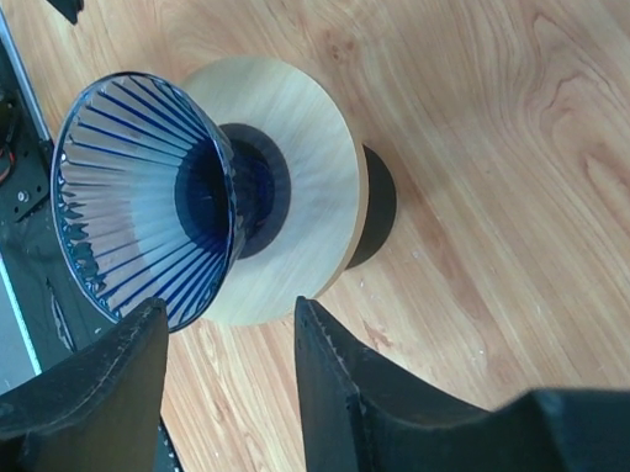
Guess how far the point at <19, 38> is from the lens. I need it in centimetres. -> 49.9 centimetres from the camera.
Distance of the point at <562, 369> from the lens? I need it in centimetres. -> Roughly 31.8 centimetres.
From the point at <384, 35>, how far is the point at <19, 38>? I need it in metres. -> 0.379 metres
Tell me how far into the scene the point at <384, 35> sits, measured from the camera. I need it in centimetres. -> About 35.5 centimetres from the camera.
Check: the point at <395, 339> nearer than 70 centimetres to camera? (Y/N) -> Y
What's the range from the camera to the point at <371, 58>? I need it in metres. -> The depth is 0.358 metres.
